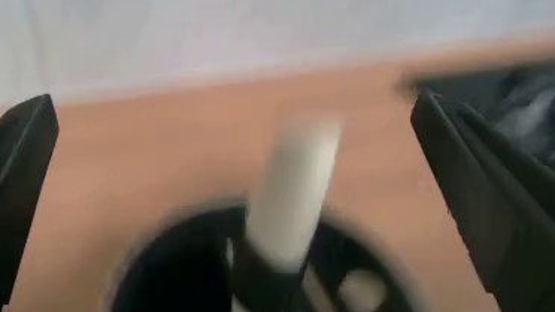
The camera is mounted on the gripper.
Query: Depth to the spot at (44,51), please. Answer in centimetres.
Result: ~61.5 cm.
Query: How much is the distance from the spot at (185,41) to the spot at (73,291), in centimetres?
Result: ~40.0 cm.
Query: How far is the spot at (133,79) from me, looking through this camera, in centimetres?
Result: ~69.8 cm.
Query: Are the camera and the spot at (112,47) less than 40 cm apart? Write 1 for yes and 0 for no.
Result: 0
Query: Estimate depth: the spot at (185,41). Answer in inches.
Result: ~27.4 in.
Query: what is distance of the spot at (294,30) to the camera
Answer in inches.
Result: ~30.3 in.
